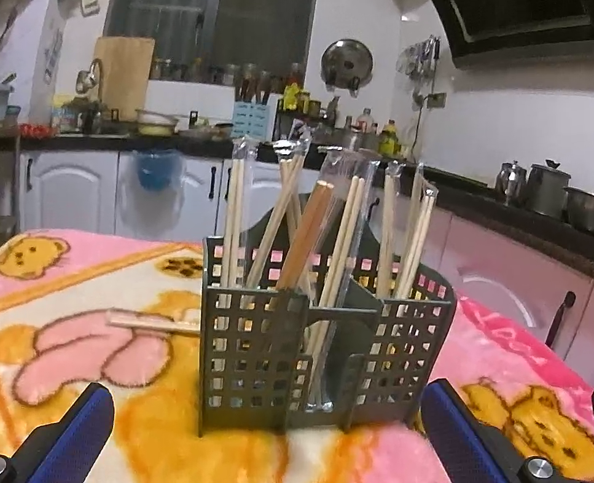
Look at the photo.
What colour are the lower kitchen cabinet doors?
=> White or off-white
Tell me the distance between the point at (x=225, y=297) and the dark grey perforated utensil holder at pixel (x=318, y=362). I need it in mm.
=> 88
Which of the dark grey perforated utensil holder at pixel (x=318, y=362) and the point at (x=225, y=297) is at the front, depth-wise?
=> point at (x=225, y=297)
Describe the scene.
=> A dark perforated holder filled with chopsticks, many in clear wrappers, stands on a colourful cloth with cartoon bears. Behind it is a kitchen with pale cabinets, a dark countertop, pots, bottles and a cutting board.
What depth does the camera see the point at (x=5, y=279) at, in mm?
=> 387
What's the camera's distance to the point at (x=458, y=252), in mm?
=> 766
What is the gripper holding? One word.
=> Nothing
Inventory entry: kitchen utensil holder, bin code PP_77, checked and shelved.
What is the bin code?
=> The bin code is PP_77.
